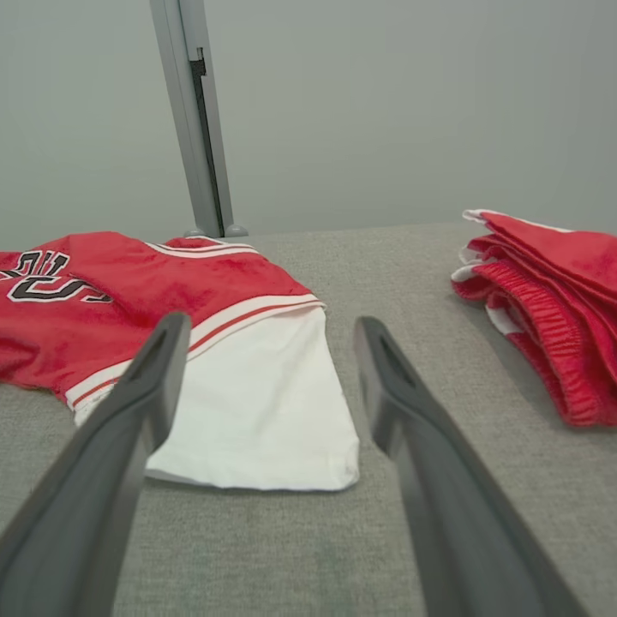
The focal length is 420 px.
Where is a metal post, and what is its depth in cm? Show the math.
Location: (196, 120)
Edge pixels: (174, 122), (219, 114)
Apparent size = √((219 - 174)² + (122 - 114)²) = 46 px
Physical size ≈ 6.7 cm
Distance from the camera = focal length × physical size / apparent size = 420 × 6.7 / 46 = 61.2 cm
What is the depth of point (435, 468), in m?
0.069
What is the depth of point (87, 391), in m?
0.213
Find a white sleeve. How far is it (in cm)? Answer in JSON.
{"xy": [261, 404], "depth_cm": 20.6}
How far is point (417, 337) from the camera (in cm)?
25.3
